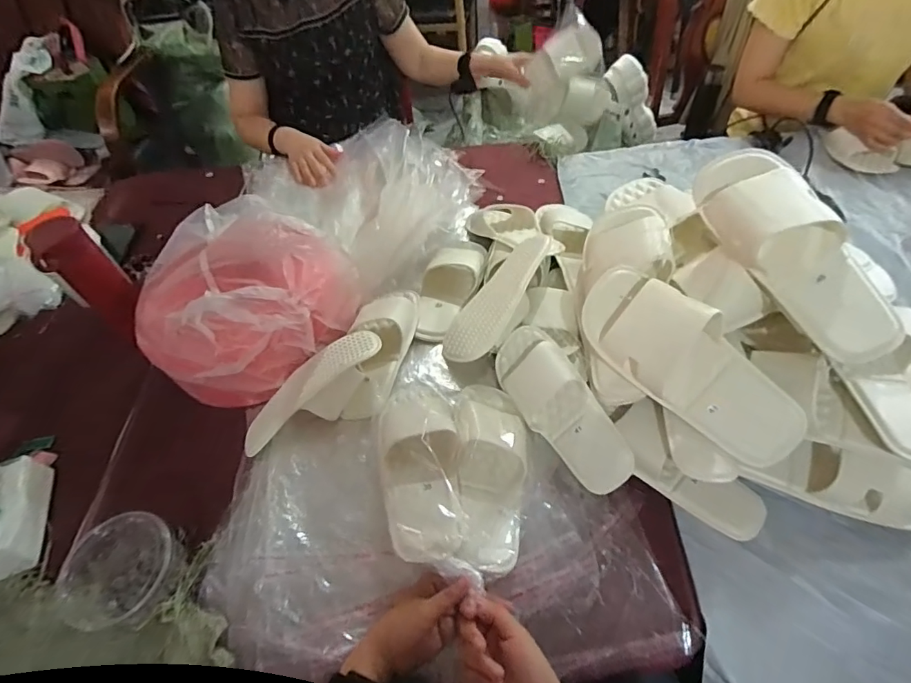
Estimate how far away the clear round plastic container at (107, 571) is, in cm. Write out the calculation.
Edges: (60, 571), (168, 571)
Real size across the view ≈ 12.0 cm
Size in pixels = 168 - 60 = 108 px
Focal length ≈ 470 px
Depth = focal length * real size / size in pixels = 470 * 12.0 / 108 = 52.2 cm
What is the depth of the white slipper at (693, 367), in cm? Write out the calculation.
Edges: (592, 286), (803, 437)
Real size across the view ≈ 31.0 cm
Size in pixels = sqrt((803 - 592)^2 + (437 - 286)^2) = 259 px
Depth = focal length * real size / size in pixels = 470 * 31.0 / 259 = 56.3 cm
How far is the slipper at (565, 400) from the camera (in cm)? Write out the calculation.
Edges: (509, 335), (617, 488)
Real size across the view ≈ 25.2 cm
Size in pixels = sqrt((617 - 509)^2 + (488 - 335)^2) = 187 px
Depth = focal length * real size / size in pixels = 470 * 25.2 / 187 = 63.3 cm
